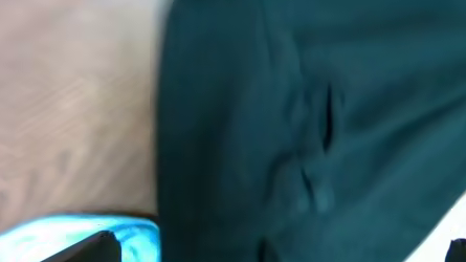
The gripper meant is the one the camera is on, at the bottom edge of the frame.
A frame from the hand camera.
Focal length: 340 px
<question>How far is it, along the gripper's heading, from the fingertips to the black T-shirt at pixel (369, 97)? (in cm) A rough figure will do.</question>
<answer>About 20cm, forward only.</answer>
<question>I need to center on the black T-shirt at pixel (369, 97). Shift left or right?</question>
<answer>Looks like right.</answer>
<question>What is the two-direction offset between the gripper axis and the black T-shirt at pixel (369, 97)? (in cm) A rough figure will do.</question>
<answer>It's 7cm to the right and 3cm down in the gripper's frame.</answer>
